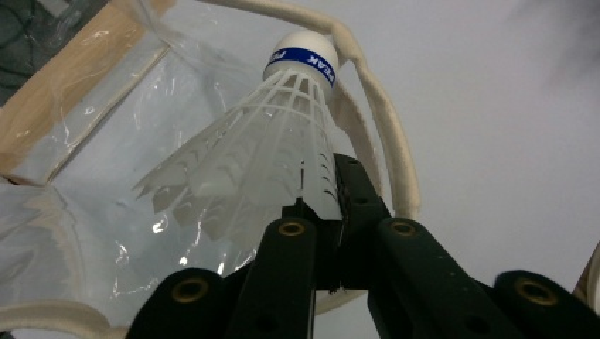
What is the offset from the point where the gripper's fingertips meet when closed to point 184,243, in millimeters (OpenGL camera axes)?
(-118, -68, -177)

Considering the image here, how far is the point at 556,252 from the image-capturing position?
27.1 centimetres

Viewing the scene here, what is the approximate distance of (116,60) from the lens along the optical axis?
0.342 metres

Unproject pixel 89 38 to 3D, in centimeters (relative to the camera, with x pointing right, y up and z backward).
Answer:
(-24.2, 15.1, -35.0)

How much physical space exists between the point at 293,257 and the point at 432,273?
0.027 meters

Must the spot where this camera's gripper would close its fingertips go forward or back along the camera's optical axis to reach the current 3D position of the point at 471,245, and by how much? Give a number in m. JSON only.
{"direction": "forward", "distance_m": 0.163}

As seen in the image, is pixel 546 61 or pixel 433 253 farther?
pixel 546 61

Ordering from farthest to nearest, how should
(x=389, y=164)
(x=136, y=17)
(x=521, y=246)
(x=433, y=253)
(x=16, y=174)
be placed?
(x=136, y=17) > (x=16, y=174) > (x=521, y=246) > (x=389, y=164) > (x=433, y=253)

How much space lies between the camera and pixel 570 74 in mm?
313

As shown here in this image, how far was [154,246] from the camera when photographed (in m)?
0.289

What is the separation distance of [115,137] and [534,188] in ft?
1.363

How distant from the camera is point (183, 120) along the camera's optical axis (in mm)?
318

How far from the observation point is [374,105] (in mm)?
120

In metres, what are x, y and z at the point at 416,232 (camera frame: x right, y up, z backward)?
(0.027, -0.015, -0.072)

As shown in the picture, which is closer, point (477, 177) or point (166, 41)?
point (477, 177)

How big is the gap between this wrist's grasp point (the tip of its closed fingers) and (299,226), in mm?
41

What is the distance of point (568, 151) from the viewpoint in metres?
0.293

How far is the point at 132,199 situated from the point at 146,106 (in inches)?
3.95

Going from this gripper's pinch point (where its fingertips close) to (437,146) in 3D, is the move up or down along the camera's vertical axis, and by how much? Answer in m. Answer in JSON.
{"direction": "up", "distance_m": 0.025}

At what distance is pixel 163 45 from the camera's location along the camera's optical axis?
1.127 ft

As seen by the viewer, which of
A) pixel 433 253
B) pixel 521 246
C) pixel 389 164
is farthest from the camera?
pixel 521 246

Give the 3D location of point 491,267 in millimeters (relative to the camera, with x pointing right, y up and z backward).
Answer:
(169, -87, -269)

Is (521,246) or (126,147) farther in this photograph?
(126,147)

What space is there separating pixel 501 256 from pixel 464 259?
0.108 feet

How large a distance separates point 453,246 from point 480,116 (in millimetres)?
133

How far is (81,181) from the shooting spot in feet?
1.003

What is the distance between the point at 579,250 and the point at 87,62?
1.737 feet
